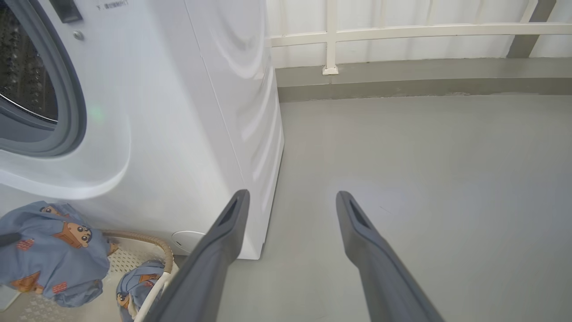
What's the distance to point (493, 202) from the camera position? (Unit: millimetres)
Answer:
494 millimetres
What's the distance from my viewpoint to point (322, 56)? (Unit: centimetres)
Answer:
101 centimetres
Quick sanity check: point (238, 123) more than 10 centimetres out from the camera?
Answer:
yes
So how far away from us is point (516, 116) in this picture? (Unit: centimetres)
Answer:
72 centimetres
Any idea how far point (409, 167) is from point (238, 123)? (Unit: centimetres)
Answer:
51 centimetres
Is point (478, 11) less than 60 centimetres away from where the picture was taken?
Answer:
no
